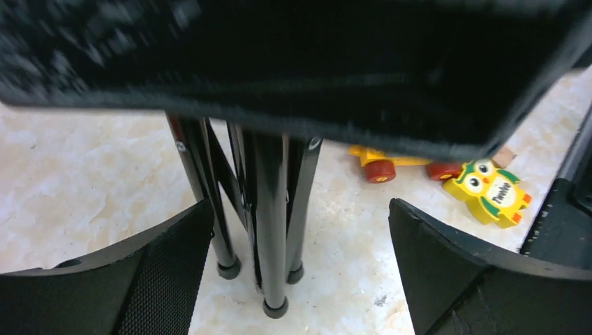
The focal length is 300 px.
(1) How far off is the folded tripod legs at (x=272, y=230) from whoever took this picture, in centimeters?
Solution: Roughly 12.2 centimeters
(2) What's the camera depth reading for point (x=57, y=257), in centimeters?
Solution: Roughly 23.6 centimeters
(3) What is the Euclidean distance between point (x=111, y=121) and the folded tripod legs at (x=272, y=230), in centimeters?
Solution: Roughly 24.5 centimeters
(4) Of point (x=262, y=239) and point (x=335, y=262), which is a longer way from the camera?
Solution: Point (x=335, y=262)
